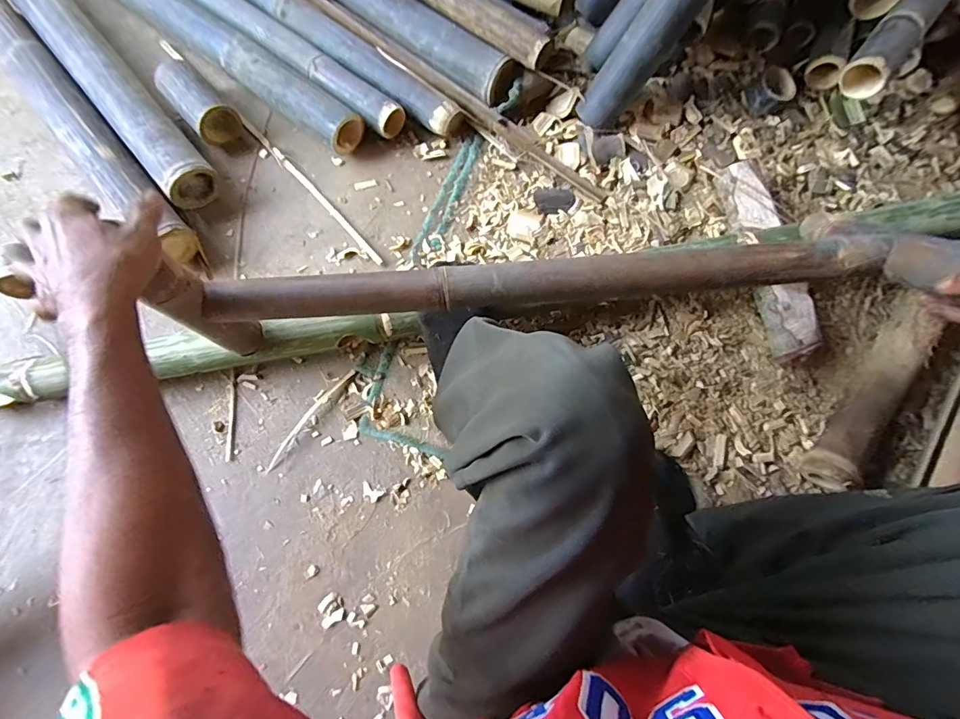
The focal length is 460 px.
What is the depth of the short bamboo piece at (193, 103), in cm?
79.7
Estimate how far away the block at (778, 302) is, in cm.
75.4
